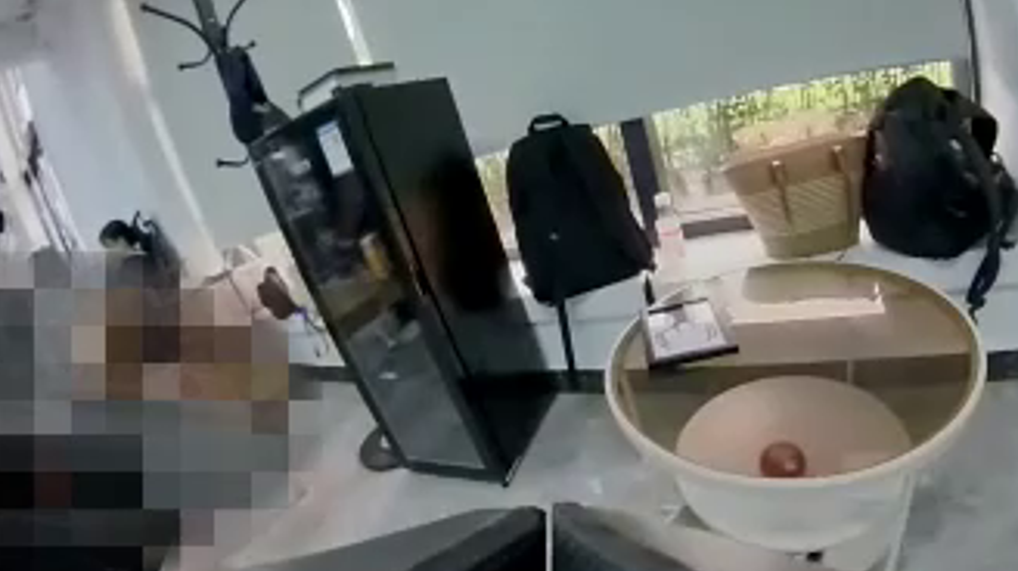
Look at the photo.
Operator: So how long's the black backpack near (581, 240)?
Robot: 53.0 centimetres.
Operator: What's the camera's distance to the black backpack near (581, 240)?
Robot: 134.0 centimetres.
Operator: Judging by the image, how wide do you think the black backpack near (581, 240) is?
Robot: 33.8 centimetres.
